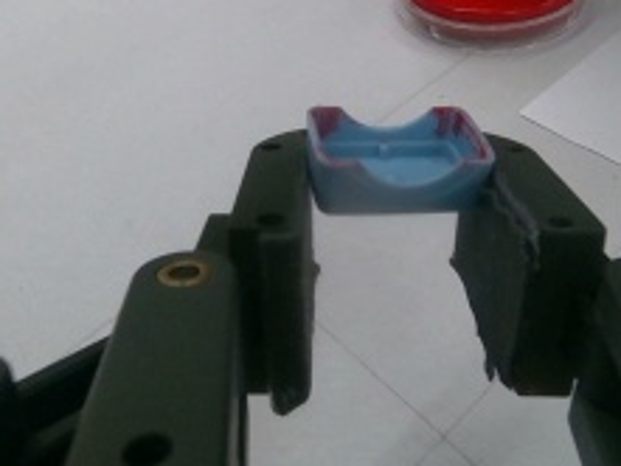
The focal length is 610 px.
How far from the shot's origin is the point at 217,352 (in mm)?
66

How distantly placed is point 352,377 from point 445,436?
0.092 feet

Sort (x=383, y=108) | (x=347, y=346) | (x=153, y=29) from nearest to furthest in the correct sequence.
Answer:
(x=347, y=346) → (x=383, y=108) → (x=153, y=29)

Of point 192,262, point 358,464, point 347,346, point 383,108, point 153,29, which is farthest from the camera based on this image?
point 153,29

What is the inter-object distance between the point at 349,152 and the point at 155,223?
110 millimetres

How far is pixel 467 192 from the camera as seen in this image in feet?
0.338

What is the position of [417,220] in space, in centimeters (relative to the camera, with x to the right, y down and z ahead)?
(3.3, -0.4, 18.9)

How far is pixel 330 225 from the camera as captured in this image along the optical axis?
192 mm

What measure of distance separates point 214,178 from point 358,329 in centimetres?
8.0

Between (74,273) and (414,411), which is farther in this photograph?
(74,273)

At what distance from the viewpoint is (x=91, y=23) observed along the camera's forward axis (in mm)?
291

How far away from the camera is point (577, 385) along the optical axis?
85mm

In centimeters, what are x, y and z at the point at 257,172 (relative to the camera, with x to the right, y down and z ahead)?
(-0.9, -1.0, 10.0)

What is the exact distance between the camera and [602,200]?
18.1 cm

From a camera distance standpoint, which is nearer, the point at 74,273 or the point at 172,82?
the point at 74,273

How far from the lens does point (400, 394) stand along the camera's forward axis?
0.154 m

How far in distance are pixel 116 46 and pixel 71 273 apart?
12.5cm

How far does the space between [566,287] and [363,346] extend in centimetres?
8.6

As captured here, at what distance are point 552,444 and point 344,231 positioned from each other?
0.279ft

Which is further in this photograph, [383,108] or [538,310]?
[383,108]

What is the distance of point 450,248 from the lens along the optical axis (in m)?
0.180

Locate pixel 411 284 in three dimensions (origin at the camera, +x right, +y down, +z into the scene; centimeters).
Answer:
(2.9, 1.5, 17.4)

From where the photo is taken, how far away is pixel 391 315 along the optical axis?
16.9 centimetres
